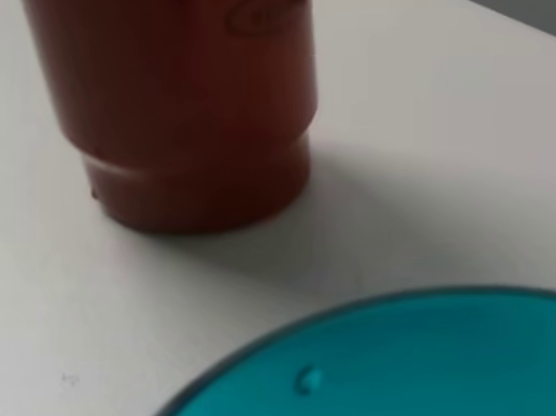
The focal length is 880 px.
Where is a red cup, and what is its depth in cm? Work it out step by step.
Location: (172, 78)
Opposite edges: (52, 98), (316, 98)
Size in the image = 316 - 52 = 264 px
True size ≈ 7.2 cm
Distance = focal length × true size / size in the image = 880 × 7.2 / 264 = 24.0 cm
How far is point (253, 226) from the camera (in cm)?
26.8
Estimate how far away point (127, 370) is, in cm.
22.2
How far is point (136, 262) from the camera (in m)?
0.254
